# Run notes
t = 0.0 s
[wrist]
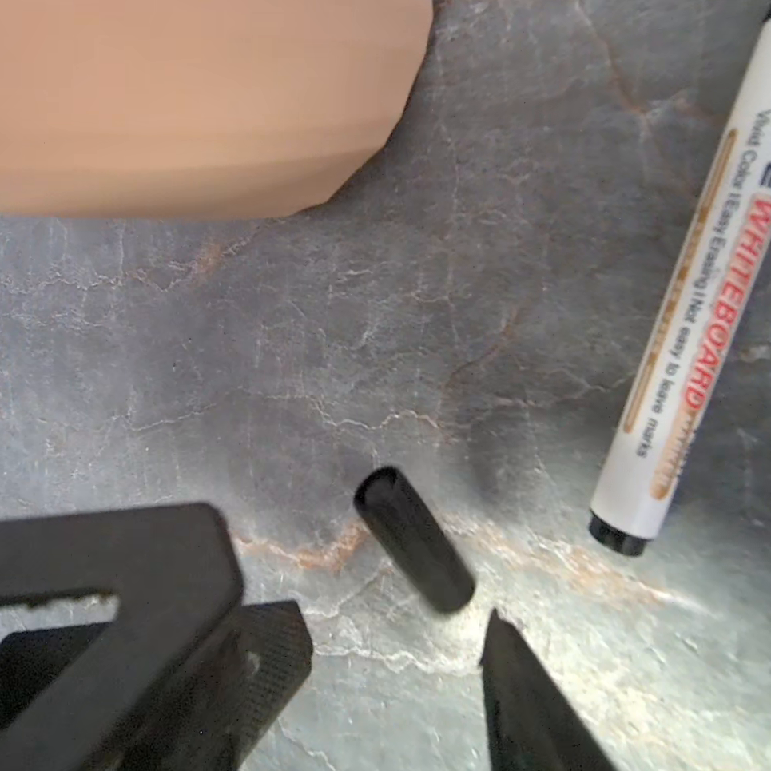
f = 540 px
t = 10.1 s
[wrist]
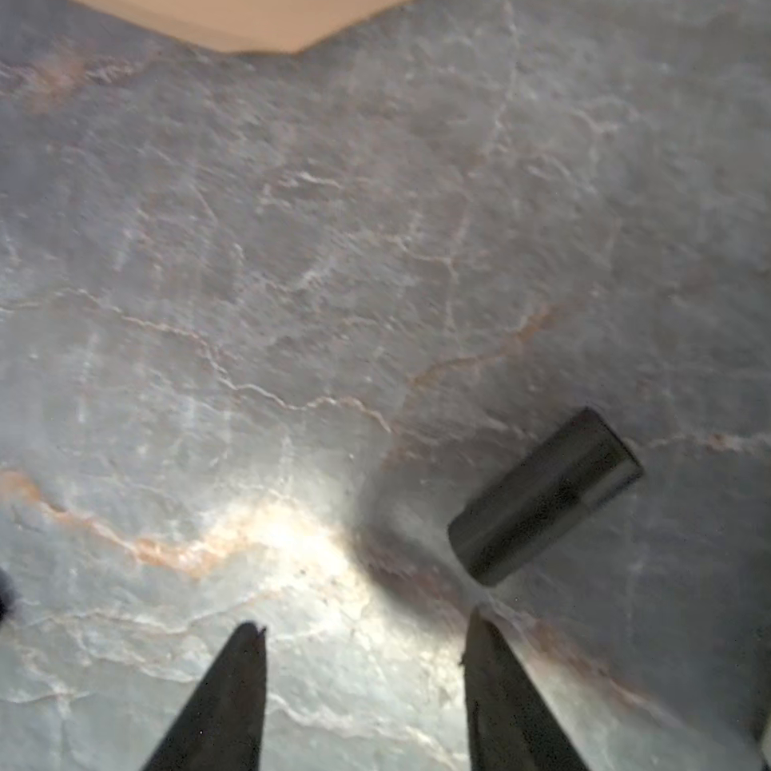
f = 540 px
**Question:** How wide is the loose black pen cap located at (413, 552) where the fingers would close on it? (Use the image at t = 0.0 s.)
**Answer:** 1.7 centimeters.

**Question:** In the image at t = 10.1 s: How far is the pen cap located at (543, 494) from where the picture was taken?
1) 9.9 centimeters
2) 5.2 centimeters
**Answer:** 1

